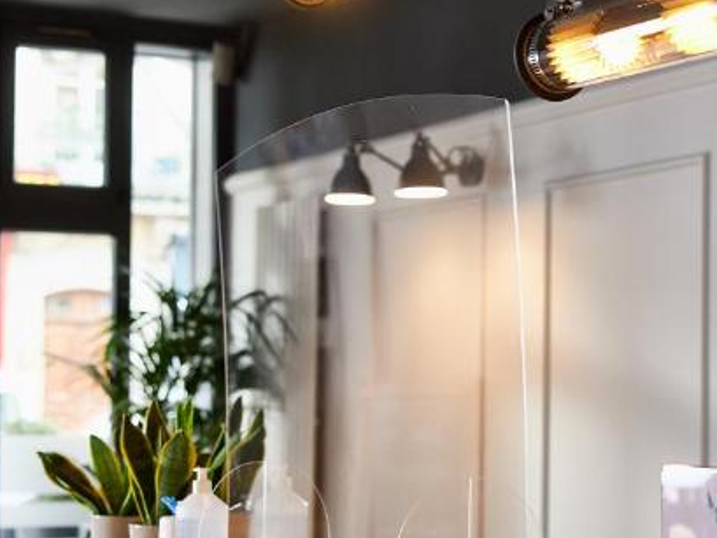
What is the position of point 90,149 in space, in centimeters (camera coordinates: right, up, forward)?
(-115, 51, 697)

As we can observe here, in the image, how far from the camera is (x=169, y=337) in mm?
6541

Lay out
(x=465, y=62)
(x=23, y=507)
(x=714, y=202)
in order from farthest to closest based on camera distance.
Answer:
(x=23, y=507) → (x=465, y=62) → (x=714, y=202)

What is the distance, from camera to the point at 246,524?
2.60 metres

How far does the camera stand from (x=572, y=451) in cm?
470

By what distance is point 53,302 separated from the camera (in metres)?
6.83

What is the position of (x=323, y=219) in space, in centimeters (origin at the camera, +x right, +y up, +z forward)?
(-5, 7, 230)

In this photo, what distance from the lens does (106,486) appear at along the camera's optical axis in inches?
114

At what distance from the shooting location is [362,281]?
2189 millimetres

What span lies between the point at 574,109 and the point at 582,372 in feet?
2.62

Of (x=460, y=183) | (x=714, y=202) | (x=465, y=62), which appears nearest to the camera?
(x=460, y=183)

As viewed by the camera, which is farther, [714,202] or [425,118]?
[714,202]

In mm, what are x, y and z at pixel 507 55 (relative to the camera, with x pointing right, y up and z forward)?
(485, 692, 5058)

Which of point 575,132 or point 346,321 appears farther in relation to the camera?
point 575,132

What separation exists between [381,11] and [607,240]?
5.51ft

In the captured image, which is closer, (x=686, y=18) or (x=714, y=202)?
(x=686, y=18)

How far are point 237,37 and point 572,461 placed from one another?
3.08 meters

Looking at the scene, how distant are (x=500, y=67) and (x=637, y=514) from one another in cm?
158

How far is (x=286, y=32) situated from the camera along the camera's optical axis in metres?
6.65

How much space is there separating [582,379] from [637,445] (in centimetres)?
34

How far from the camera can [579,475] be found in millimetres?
4660

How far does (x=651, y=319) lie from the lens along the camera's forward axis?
436cm

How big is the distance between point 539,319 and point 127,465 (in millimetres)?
2281
